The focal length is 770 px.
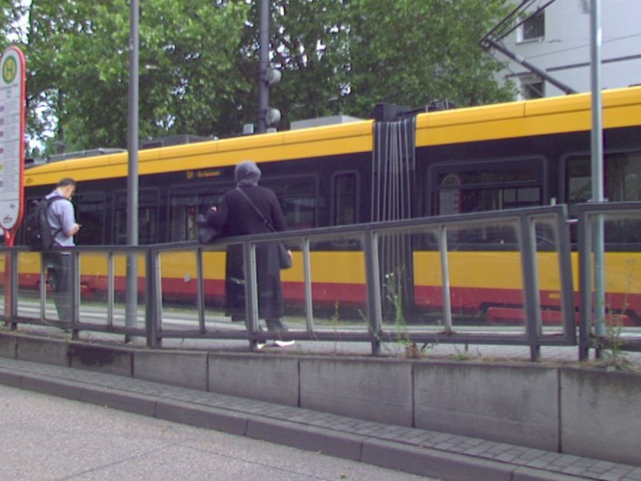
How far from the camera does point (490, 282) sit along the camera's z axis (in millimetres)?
11324

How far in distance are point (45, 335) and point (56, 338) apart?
202 mm

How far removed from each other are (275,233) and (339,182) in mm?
6677

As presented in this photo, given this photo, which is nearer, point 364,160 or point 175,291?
point 364,160

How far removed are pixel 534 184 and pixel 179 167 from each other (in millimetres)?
7327

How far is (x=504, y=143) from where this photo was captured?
11222 mm

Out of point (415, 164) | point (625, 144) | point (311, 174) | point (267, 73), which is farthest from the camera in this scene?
point (267, 73)

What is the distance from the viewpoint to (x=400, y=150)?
40.5 feet

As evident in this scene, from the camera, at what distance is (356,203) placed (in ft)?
41.8

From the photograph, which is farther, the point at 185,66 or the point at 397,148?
the point at 185,66

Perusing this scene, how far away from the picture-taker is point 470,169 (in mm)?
11486

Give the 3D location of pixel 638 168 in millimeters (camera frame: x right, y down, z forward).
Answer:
(4935, -1090, 12441)

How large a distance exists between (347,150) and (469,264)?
2871 mm

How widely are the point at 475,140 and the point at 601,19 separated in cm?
677

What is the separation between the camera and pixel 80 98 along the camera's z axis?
97.8ft

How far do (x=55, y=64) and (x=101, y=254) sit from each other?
1293 inches

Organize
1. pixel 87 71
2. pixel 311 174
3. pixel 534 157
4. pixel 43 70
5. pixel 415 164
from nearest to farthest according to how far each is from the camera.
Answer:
pixel 534 157 < pixel 415 164 < pixel 311 174 < pixel 87 71 < pixel 43 70

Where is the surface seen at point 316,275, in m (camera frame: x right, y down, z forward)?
(-0.04, 0.27, 6.14)

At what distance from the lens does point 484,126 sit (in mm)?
11427

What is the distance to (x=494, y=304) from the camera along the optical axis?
37.1 ft

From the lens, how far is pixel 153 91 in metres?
25.8

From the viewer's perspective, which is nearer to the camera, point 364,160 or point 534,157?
point 534,157

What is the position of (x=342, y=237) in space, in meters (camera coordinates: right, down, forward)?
(0.16, -0.03, 5.91)
